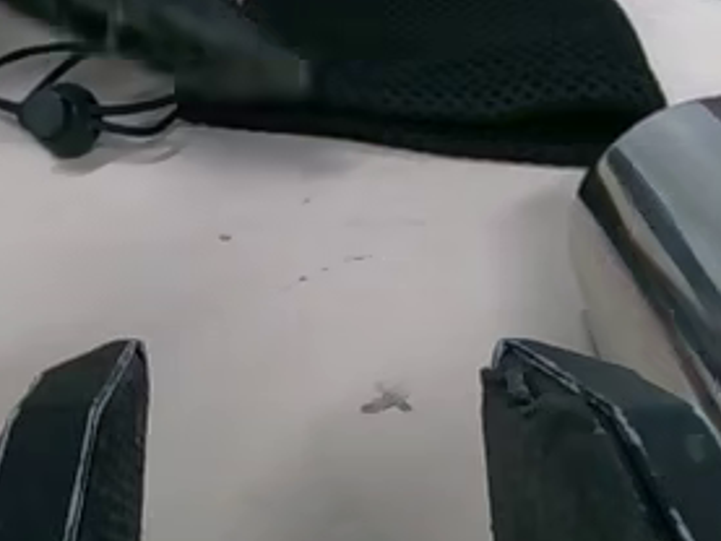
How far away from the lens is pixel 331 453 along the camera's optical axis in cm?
15.8

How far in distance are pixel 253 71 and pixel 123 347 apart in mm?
130

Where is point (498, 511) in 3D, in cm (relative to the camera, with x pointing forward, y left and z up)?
(9.6, -1.2, -2.2)

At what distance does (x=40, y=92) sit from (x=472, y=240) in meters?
0.10

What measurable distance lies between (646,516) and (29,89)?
0.20 metres

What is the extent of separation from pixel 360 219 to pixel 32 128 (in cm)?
7.4

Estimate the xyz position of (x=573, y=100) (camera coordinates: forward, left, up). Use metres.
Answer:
(0.238, -0.046, 0.038)

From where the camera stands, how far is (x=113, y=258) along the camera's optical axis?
0.633 feet

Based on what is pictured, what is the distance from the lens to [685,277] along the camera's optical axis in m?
0.15

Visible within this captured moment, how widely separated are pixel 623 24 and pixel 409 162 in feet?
0.27

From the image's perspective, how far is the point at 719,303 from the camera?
14.4 centimetres

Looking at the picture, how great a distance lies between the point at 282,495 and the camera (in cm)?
15.0

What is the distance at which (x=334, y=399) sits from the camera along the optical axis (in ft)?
0.56

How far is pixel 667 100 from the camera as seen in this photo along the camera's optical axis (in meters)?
0.26

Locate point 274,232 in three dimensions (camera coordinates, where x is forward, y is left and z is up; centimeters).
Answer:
(20.5, 1.8, 0.7)

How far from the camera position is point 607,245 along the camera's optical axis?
0.17 m

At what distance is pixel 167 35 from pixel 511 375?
13.5 cm

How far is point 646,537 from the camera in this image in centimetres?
6.8
